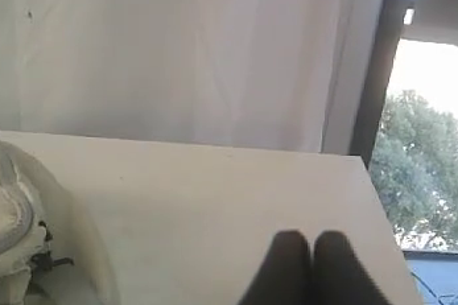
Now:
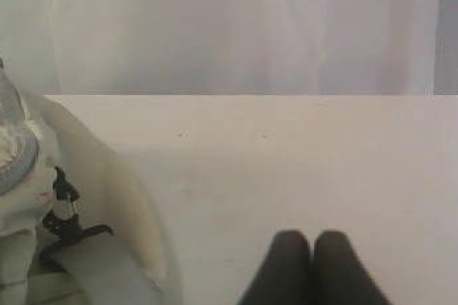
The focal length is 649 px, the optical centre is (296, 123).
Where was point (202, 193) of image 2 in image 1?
[137, 231]
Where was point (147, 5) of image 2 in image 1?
[100, 66]
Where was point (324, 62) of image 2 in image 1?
[238, 118]
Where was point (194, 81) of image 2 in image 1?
[133, 125]
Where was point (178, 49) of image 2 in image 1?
[123, 101]
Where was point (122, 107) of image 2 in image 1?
[75, 148]
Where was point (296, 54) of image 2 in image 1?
[217, 111]
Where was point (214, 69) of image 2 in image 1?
[150, 117]
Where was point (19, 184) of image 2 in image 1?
[22, 238]
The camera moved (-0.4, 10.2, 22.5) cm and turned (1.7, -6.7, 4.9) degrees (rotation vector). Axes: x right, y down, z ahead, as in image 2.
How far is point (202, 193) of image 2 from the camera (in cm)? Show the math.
Same point in image 1: (137, 231)
Lens distortion: small
Without the rotation = (137, 231) rotated by (-1.7, 6.7, -4.9) degrees = (225, 258)
Shift in y = 258 - 193 = 65 px
Pixels from centre = 258 - 123 = 135 px
Depth = (focal length × move down - pixels from centre × move ahead) / shift = (649 × 10.2 - 135 × 22.5) / 65 = (6619.8 - 3037.5) / 65 = 3582.3 / 65 = 55.1 cm
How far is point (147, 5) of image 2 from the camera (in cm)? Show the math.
Same point in image 1: (100, 66)
Lens distortion: small
Without the rotation = (100, 66) rotated by (-1.7, 6.7, -4.9) degrees = (177, 100)
Shift in y = 100 - 5 = 95 px
Pixels from centre = 100 - 123 = -23 px
Depth = (focal length × move down - pixels from centre × move ahead) / shift = (649 × 10.2 - (-23) × 22.5) / 95 = (6619.8 - (-517.5)) / 95 = 7137.3 / 95 = 75.1 cm
